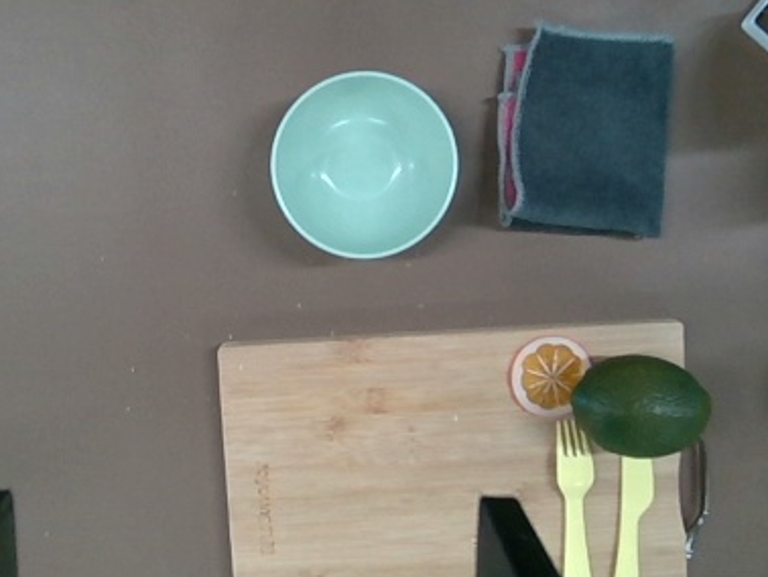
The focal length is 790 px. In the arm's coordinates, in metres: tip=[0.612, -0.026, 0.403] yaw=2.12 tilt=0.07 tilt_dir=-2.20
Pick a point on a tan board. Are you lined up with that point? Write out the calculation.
Tan board: pixel (366, 443)
Going straight down, the gripper lands at: (301, 284)
Error right in the image ≈ 0.046 m
Error up in the image ≈ -0.113 m
Image right, in the arm's axes = (cos(yaw), sin(yaw)) = (cos(2.12), sin(2.12)) = (-0.522, 0.853)
Image up, in the arm's axes = (-sin(yaw), cos(yaw)) = (-0.853, -0.522)
Move = error right * image right + error up * image up = 0.046 * (-0.522, 0.853) + (-0.113) * (-0.853, -0.522) = (0.072, 0.098) m
New position = tip + move = (0.612, -0.026) + (0.072, 0.098) = (0.684, 0.072) m
Distance to move = sqrt(0.072^2 + 0.098^2) = 0.122 m
Lined up (within 0.02 m)? 0.122 >= 0.02, so no
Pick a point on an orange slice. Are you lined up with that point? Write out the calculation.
Orange slice: pixel (551, 366)
Going straight down, the gripper lands at: (301, 284)
Error right in the image ≈ 0.174 m
Error up in the image ≈ -0.057 m
Image right, in the arm's axes = (cos(yaw), sin(yaw)) = (cos(2.12), sin(2.12)) = (-0.522, 0.853)
Image up, in the arm's axes = (-sin(yaw), cos(yaw)) = (-0.853, -0.522)
Move = error right * image right + error up * image up = 0.174 * (-0.522, 0.853) + (-0.057) * (-0.853, -0.522) = (-0.042, 0.178) m
New position = tip + move = (0.612, -0.026) + (-0.042, 0.178) = (0.570, 0.152) m
Distance to move = sqrt((-0.042)^2 + 0.178^2) = 0.183 m
Lined up (within 0.02 m)? 0.183 >= 0.02, so no
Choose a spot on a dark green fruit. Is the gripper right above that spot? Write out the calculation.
Dark green fruit: pixel (641, 407)
Going straight down, the gripper lands at: (301, 284)
Error right in the image ≈ 0.215 m
Error up in the image ≈ -0.072 m
Image right, in the arm's axes = (cos(yaw), sin(yaw)) = (cos(2.12), sin(2.12)) = (-0.522, 0.853)
Image up, in the arm's axes = (-sin(yaw), cos(yaw)) = (-0.853, -0.522)
Move = error right * image right + error up * image up = 0.215 * (-0.522, 0.853) + (-0.072) * (-0.853, -0.522) = (-0.051, 0.221) m
New position = tip + move = (0.612, -0.026) + (-0.051, 0.221) = (0.561, 0.195) m
Distance to move = sqrt((-0.051)^2 + 0.221^2) = 0.227 m
Lined up (within 0.02 m)? 0.227 >= 0.02, so no
